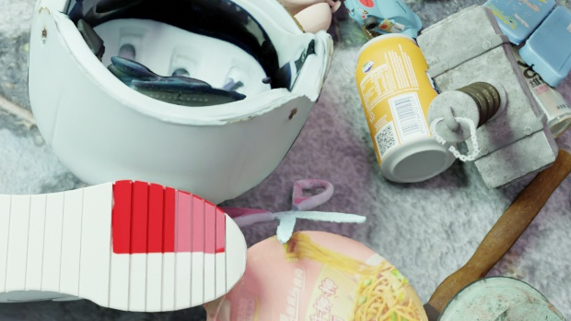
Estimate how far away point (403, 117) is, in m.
0.817
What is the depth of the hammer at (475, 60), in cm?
74.6
